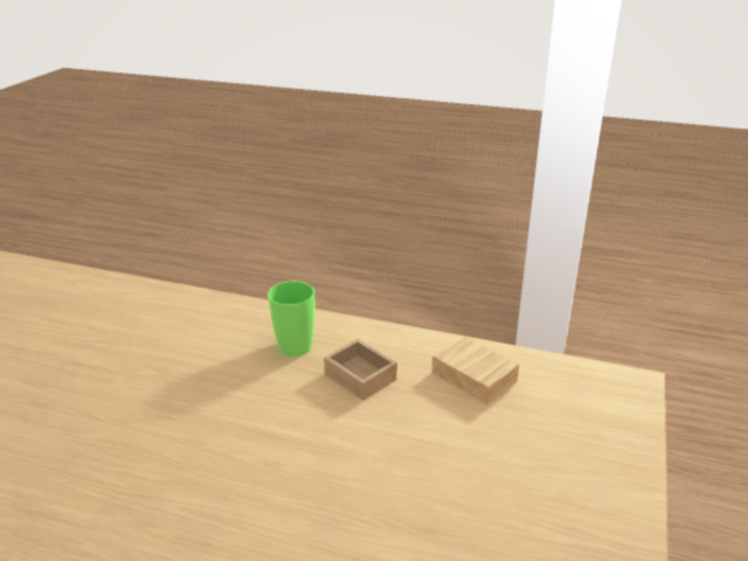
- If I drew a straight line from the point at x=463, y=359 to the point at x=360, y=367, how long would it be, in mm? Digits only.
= 152
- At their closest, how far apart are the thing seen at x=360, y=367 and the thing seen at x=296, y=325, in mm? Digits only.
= 53
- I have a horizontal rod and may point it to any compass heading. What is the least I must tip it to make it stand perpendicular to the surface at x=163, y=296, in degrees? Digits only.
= 90
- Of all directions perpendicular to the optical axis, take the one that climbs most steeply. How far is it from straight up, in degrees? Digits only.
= 30
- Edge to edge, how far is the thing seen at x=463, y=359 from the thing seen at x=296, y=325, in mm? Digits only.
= 186
